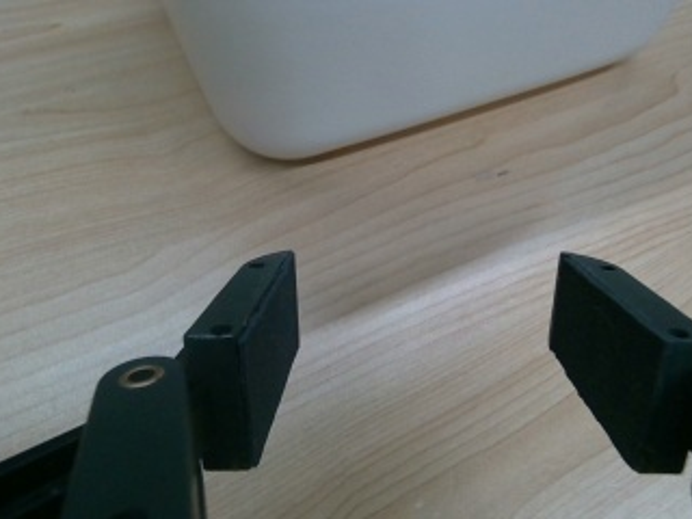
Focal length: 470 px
The surface at 264,72 or the surface at 98,126: which one is farther away from the camera? -> The surface at 98,126 is farther.
The surface at 18,366 or the surface at 158,65: which one is farther away from the camera? -> The surface at 158,65 is farther.
The surface at 571,453 or the surface at 161,174: which one is farther away from the camera? -> The surface at 161,174 is farther.
Can you tell how far the surface at 546,297 is from the camera (centimeters)? Roughly is fine. -> The camera is 19 centimetres from the surface at 546,297.
The surface at 546,297 and the surface at 571,453: distance (centimeters)? Roughly is fine. -> Looks like 6 centimetres.
